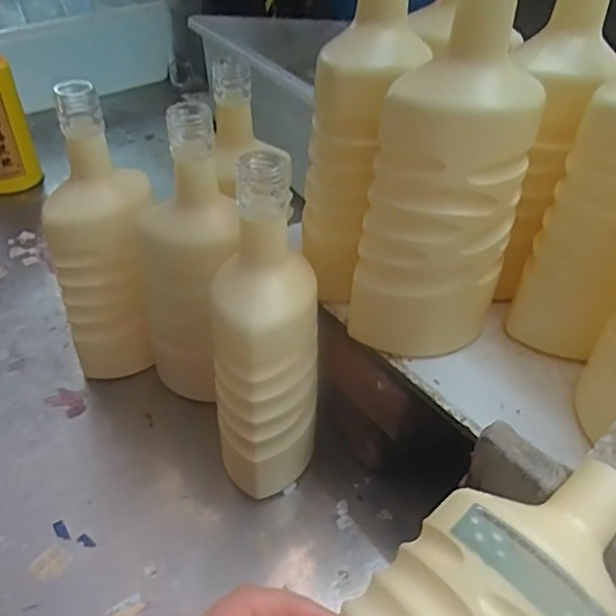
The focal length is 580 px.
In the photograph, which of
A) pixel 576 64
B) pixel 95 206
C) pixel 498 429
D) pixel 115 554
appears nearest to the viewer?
pixel 498 429

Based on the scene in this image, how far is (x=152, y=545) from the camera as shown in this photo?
41.9 centimetres

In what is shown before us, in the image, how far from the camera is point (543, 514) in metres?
0.275

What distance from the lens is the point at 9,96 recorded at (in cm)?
71.0

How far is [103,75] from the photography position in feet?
3.469

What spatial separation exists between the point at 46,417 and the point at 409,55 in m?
0.415

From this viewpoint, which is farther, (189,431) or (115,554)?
(189,431)

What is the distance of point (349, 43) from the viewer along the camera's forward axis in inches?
14.24

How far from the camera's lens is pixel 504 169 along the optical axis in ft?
1.065

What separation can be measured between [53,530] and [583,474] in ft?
1.189

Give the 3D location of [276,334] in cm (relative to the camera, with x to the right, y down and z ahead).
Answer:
(-2.0, 1.6, 36.1)

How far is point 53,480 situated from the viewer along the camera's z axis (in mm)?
458

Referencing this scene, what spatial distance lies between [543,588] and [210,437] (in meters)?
0.311

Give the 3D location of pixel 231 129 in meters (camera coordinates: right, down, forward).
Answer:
(-0.064, -0.150, 0.485)

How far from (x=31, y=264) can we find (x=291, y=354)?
43.6 cm

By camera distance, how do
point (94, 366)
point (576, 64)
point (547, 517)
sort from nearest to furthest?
point (547, 517) → point (576, 64) → point (94, 366)

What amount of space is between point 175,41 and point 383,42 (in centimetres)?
80.7

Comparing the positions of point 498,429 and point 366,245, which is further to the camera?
point 366,245

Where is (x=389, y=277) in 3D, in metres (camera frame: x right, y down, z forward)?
(0.053, -0.020, 0.372)

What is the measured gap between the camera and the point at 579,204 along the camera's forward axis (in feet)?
1.136

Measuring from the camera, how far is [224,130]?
0.485 metres

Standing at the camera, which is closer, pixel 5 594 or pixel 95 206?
pixel 5 594

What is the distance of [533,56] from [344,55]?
12.0 centimetres
